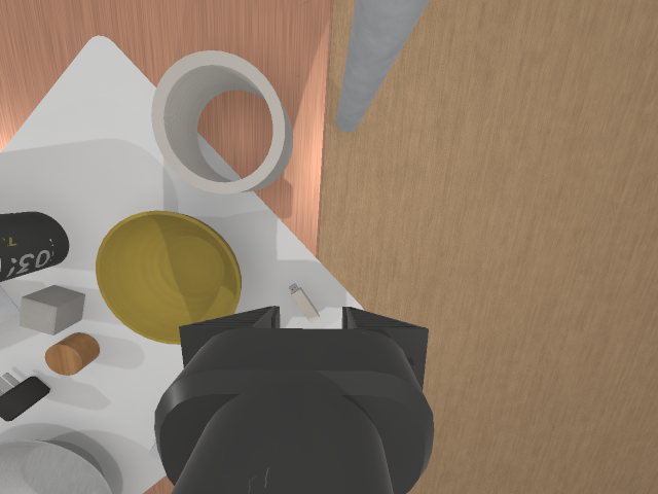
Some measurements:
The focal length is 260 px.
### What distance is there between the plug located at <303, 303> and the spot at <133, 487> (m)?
0.338 m

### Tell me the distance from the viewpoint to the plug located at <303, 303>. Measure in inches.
10.2 in

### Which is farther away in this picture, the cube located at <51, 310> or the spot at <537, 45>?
the spot at <537, 45>

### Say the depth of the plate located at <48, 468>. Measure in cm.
31.1 cm

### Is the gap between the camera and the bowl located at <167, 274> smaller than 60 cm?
yes

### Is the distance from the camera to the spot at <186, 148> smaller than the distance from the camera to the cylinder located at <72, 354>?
yes

